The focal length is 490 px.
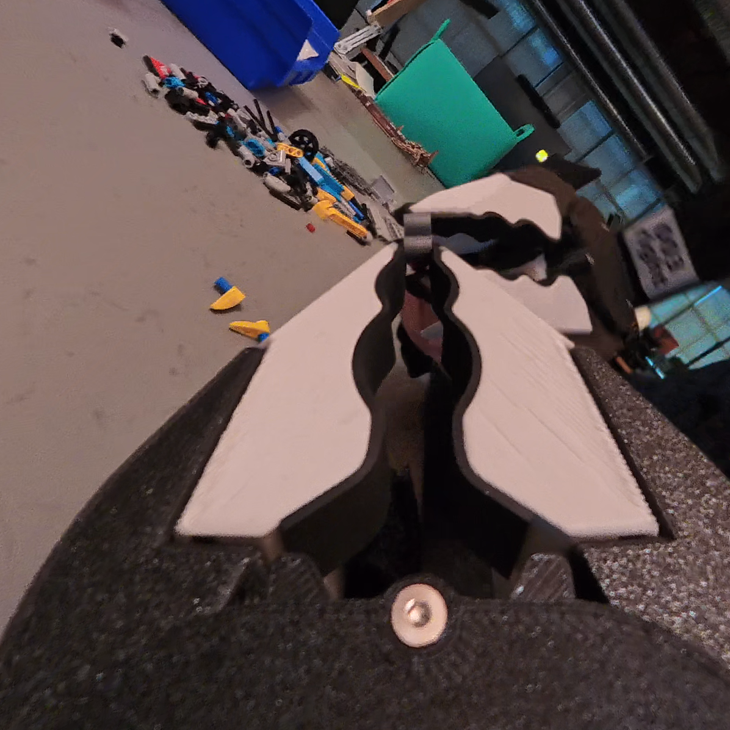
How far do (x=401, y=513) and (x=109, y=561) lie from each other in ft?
0.694

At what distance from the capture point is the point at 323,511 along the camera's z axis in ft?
0.231

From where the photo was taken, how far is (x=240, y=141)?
389mm

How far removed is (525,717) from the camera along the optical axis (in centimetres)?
4.8

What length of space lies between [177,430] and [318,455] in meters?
0.023

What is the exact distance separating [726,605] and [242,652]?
53 mm

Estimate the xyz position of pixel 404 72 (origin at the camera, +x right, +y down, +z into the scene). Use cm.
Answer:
(12.5, -86.3, 132.7)

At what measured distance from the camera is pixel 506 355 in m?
0.090

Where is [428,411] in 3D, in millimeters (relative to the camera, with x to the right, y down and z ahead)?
(50, 30, 363)

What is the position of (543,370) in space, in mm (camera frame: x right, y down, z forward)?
(33, 0, 87)

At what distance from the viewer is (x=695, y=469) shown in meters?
0.069

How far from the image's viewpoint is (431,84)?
131.0 cm

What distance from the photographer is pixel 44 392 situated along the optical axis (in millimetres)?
169

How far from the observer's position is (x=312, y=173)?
44.9 centimetres

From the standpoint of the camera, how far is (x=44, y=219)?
0.208 metres
